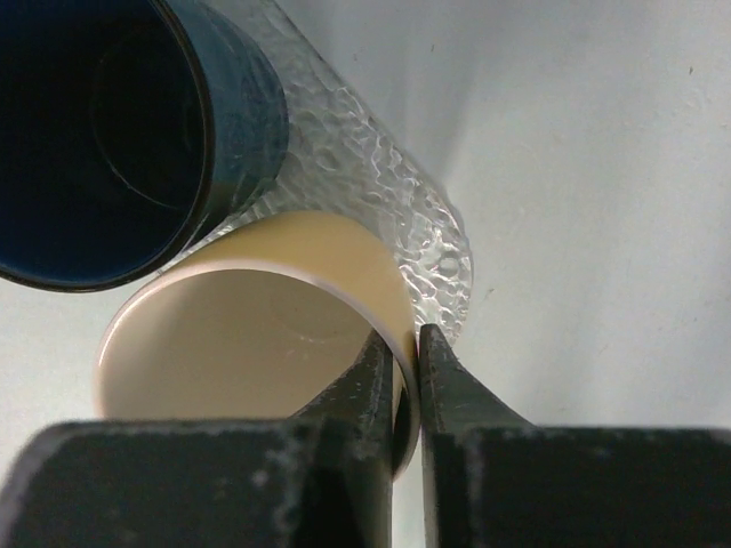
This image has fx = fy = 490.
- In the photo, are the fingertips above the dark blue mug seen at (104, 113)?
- no
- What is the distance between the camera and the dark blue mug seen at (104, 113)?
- 7.4 inches
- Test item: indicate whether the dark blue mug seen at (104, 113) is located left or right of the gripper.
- left
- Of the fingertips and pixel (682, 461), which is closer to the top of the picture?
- the fingertips
